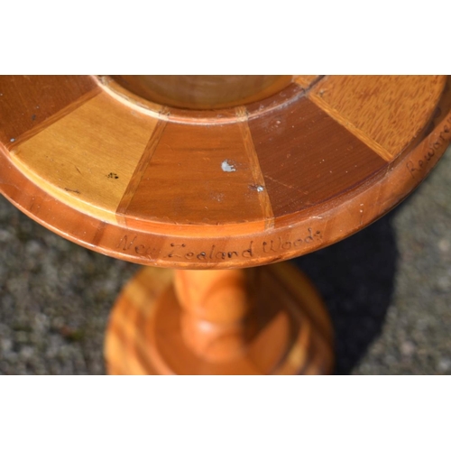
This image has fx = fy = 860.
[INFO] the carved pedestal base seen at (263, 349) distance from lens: 20.7 in.
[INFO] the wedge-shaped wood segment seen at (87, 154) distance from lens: 14.2 in.
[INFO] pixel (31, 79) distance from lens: 15.1 in.
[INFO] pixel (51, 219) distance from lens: 14.1 in.
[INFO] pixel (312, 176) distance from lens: 14.2 in.
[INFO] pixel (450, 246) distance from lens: 23.5 in.
